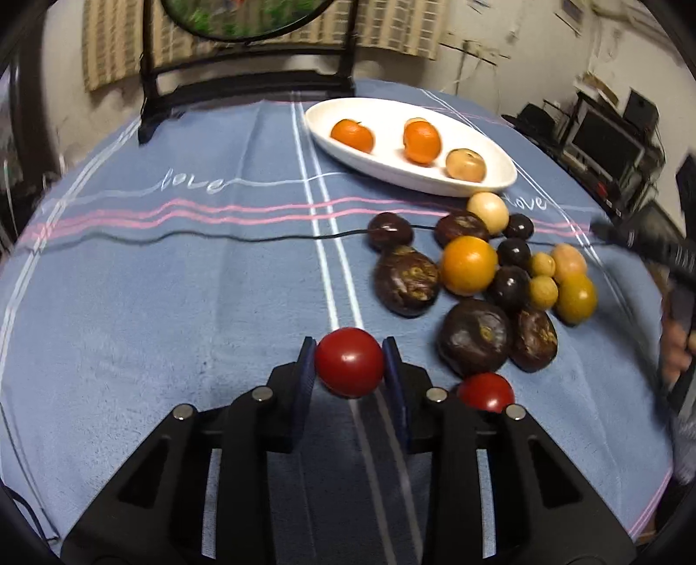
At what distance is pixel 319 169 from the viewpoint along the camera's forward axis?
0.233m

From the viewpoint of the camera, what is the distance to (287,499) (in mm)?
80

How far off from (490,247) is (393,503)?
0.153 metres

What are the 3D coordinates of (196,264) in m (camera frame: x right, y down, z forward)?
(-0.095, -0.007, 0.149)

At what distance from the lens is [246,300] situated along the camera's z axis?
0.142 m

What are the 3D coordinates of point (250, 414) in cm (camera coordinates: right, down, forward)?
(-2.8, 4.0, 6.6)

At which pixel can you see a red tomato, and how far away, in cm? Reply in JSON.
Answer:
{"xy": [349, 362], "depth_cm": 10.3}

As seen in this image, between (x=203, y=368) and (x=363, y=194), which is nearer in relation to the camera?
(x=203, y=368)

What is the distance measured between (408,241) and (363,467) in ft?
0.441

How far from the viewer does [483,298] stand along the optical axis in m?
0.163

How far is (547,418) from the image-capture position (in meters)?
0.110

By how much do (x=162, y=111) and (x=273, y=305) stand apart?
1.415ft

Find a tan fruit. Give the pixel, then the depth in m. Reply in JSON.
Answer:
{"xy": [465, 164], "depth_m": 0.226}

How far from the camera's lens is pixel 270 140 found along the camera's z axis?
0.883 ft

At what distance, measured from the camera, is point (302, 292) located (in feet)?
0.497

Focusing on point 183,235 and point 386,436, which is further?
point 183,235

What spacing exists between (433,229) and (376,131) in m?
0.185

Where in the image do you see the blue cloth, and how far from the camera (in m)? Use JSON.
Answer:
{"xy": [173, 282], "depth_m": 0.139}

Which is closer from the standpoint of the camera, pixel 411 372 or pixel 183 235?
pixel 411 372

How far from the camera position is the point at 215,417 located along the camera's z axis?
68mm
